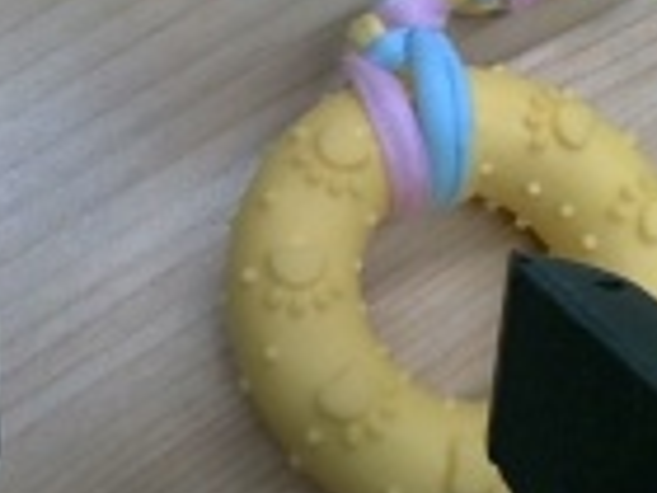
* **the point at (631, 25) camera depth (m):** 0.189
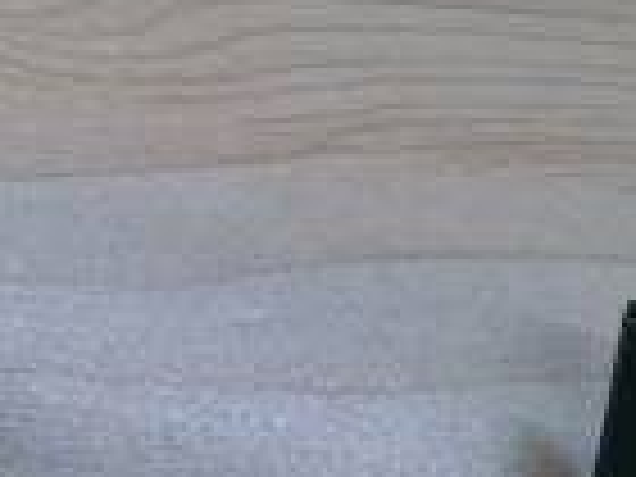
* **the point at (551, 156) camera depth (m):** 0.132
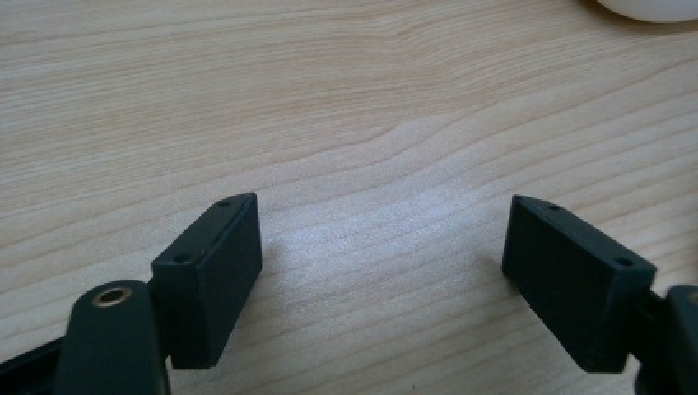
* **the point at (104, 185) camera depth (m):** 0.117
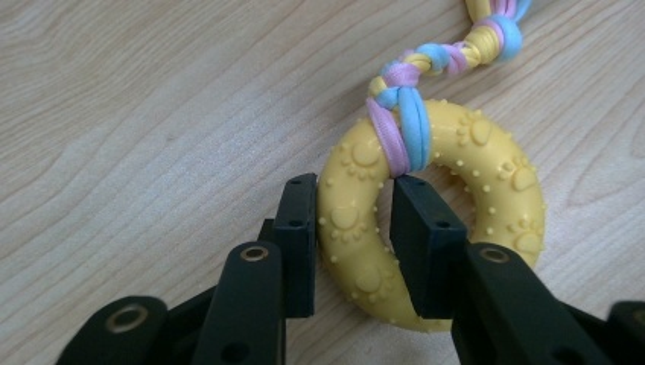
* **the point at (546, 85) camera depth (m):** 0.127
